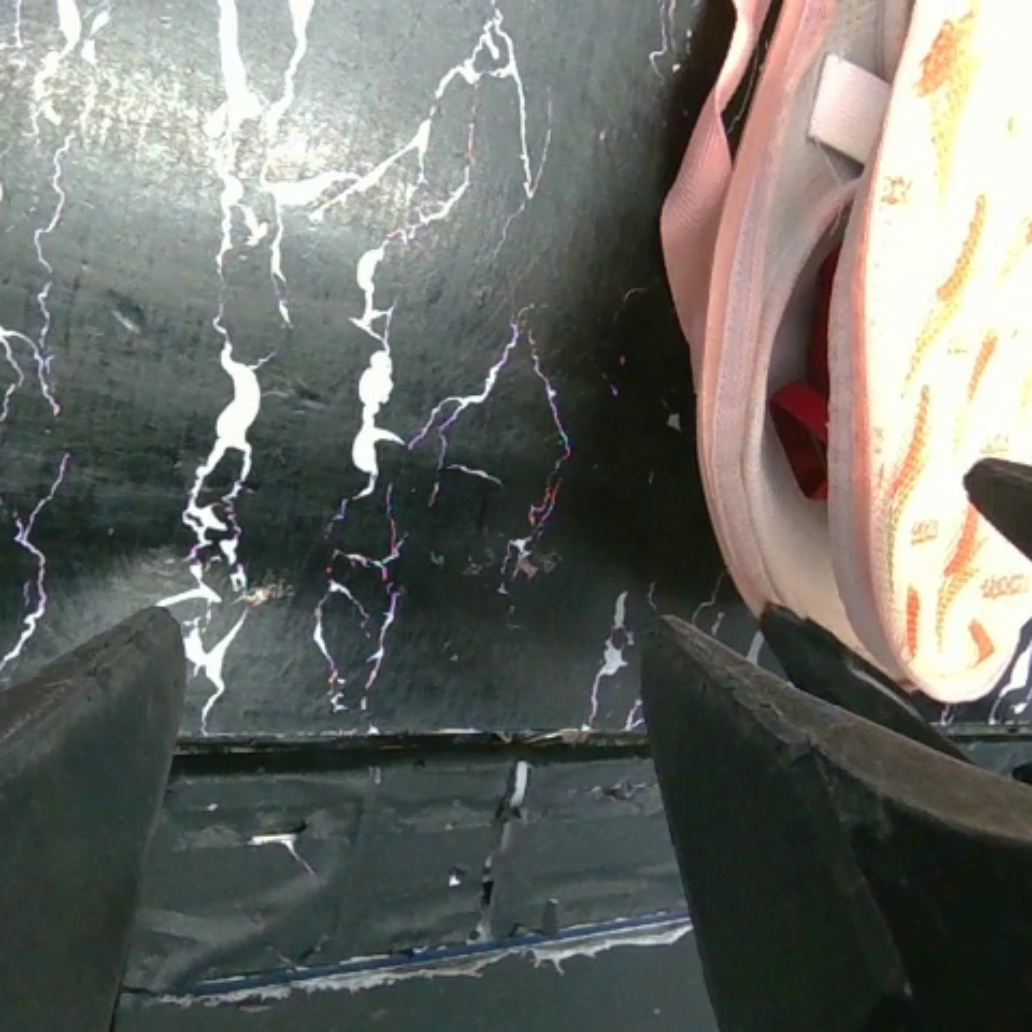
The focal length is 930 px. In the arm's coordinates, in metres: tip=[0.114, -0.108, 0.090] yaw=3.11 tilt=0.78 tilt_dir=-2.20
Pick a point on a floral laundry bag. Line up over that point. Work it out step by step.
Floral laundry bag: pixel (1013, 259)
Going straight down, the gripper lands at: (248, 526)
Gap right in the image ≈ 0.204 m
Gap up in the image ≈ 0.063 m
Image right, in the arm's axes = (cos(yaw), sin(yaw)) = (cos(3.11), sin(3.11)) = (-1.000, 0.032)
Image up, in the arm's axes = (-sin(yaw), cos(yaw)) = (-0.032, -1.000)
Move = gap right × image right + gap up × image up = 0.204 × (-1.000, 0.032) + 0.063 × (-0.032, -1.000) = (-0.206, -0.056) m
Target = tip + move = (0.114, -0.108) + (-0.206, -0.056) = (-0.092, -0.164) m
Length of the move = √((-0.206)² + (-0.056)²) = 0.213 m
Lined up to begin with (within 0.02 m)? 0.213 ≥ 0.02, so no
